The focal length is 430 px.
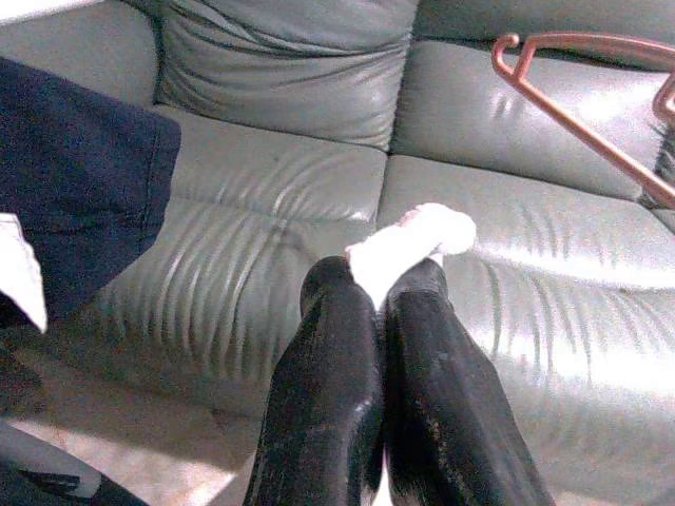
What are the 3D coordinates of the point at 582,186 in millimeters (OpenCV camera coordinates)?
(493, -135, 867)

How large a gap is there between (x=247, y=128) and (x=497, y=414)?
87.9 centimetres

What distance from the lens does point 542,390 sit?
0.51 meters

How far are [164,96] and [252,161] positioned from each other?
12.29 inches

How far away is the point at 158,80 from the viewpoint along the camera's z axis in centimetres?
90.3

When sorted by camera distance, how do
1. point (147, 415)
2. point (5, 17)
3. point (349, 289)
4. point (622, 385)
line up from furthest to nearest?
1. point (147, 415)
2. point (5, 17)
3. point (622, 385)
4. point (349, 289)

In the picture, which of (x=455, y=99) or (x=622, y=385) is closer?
(x=622, y=385)

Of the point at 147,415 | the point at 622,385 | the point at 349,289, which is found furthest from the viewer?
the point at 147,415

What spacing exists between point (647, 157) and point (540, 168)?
21.8 cm

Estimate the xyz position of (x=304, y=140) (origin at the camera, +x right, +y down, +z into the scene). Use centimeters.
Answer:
(-7.6, -22.4, 85.7)

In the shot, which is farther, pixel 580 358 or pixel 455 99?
pixel 455 99

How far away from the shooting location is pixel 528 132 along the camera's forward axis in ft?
2.77

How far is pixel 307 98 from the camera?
861 millimetres

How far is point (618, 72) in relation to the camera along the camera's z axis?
849 millimetres

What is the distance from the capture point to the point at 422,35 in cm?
89.1

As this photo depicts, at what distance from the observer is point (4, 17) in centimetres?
69.3

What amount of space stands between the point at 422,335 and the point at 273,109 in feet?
2.84

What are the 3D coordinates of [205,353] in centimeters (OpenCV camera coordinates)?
(-17.4, 12.9, 54.0)

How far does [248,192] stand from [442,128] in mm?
432

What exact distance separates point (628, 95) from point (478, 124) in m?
0.30

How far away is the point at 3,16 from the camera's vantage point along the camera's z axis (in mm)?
692

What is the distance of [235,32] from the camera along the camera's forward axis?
0.82 meters
